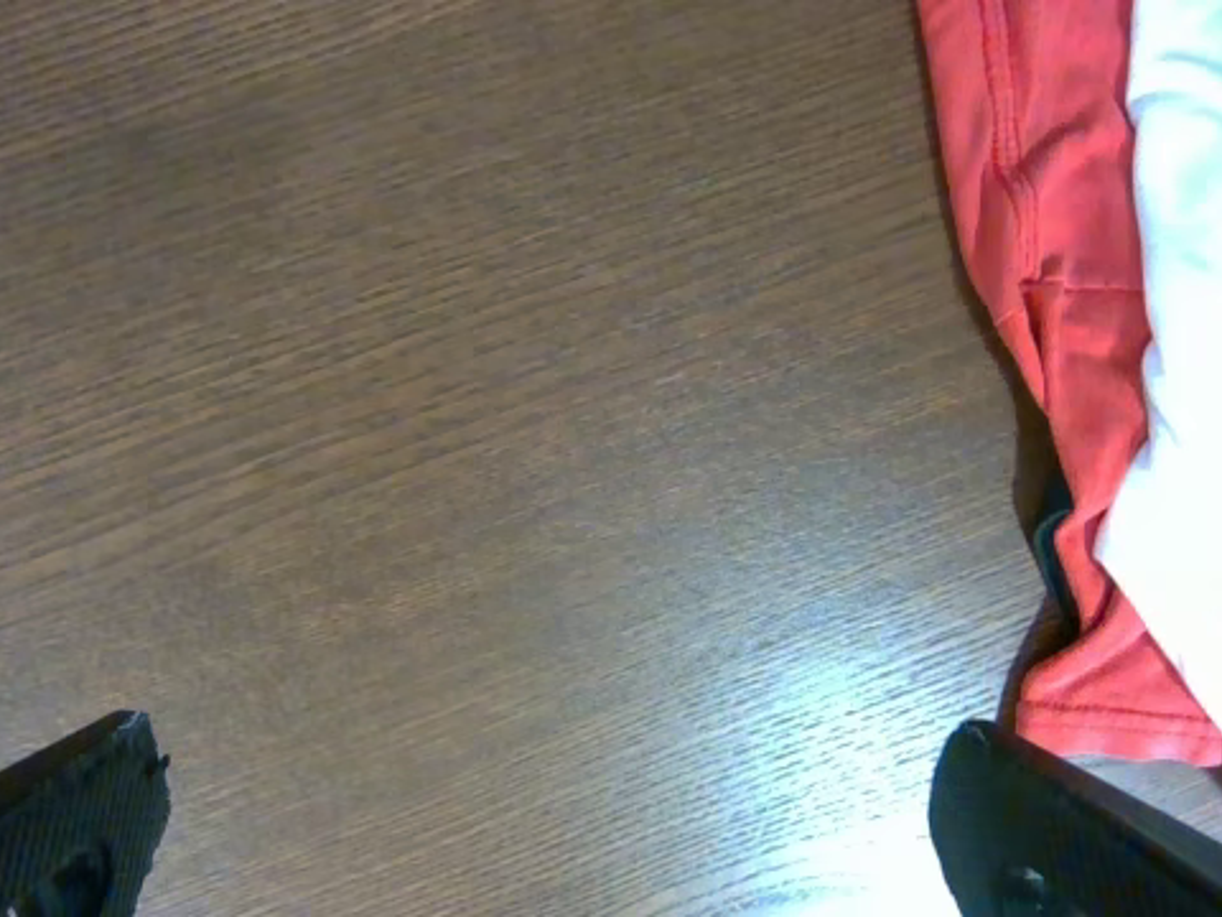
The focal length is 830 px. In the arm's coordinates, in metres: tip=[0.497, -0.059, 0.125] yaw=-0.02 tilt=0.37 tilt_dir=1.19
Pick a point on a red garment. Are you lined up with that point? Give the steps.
Red garment: pixel (1027, 54)
Where the gripper would land: (484, 545)
Error right in the image: about 0.147 m
Error up in the image: about 0.134 m
Image right, in the arm's axes = (cos(yaw), sin(yaw)) = (cos(-0.02), sin(-0.02)) = (1.000, -0.020)
Image up, in the arm's axes = (-sin(yaw), cos(yaw)) = (0.020, 1.000)
Move = error right * image right + error up * image up = 0.147 * (1.000, -0.020) + 0.134 * (0.020, 1.000) = (0.150, 0.131) m
Target = tip + move = (0.497, -0.059) + (0.150, 0.131) = (0.647, 0.072) m
Distance to move = sqrt(0.150^2 + 0.131^2) = 0.199 m
Lined up (within 0.02 m)? 0.199 >= 0.02, so no
